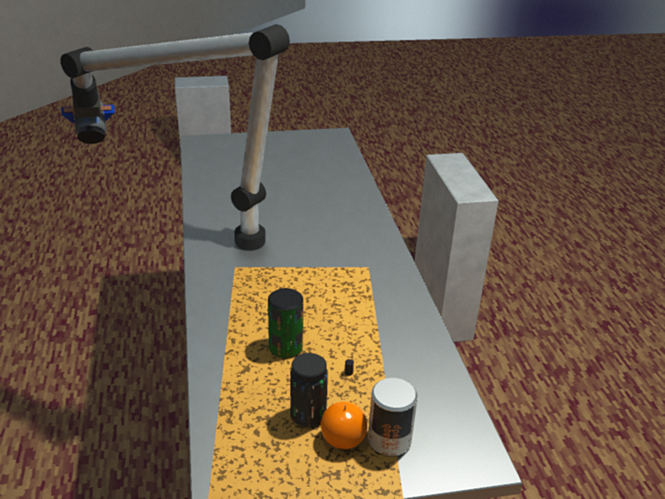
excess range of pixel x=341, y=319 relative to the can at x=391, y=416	1.1ft
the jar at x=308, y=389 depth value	3.9ft
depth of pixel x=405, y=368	4.5ft
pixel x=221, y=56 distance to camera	4.8ft
